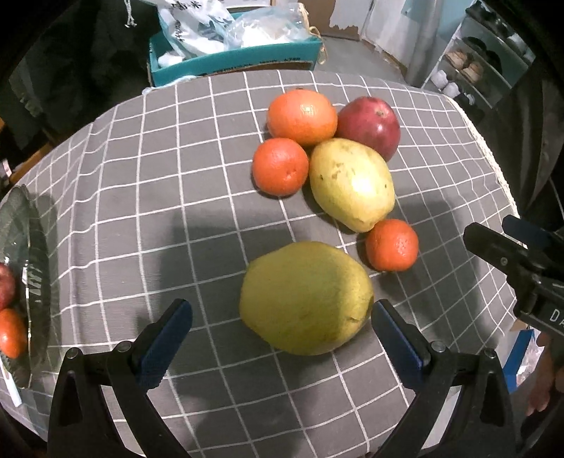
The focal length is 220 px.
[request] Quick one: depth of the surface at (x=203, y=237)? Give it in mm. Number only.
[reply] 161
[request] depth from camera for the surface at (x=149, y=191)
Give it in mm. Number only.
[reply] 161
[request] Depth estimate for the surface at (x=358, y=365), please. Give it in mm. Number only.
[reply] 137
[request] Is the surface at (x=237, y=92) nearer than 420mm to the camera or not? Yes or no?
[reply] Yes
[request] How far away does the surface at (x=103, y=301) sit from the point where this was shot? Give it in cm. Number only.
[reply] 12.0
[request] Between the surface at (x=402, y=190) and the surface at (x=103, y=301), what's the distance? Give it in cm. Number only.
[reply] 29.9
